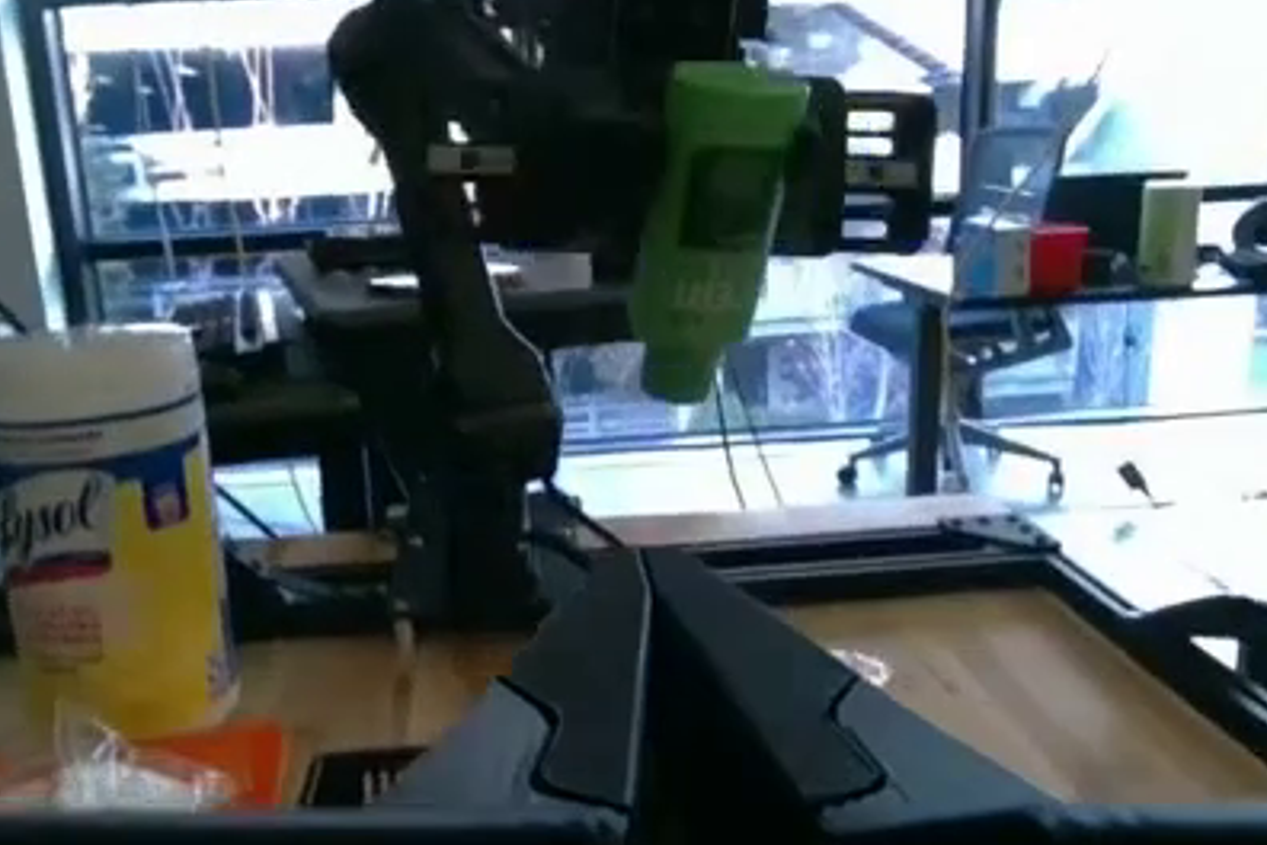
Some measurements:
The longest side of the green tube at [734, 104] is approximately 0.10 m.
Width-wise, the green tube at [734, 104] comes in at 0.04 m.
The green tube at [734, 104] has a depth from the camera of 0.27 m.
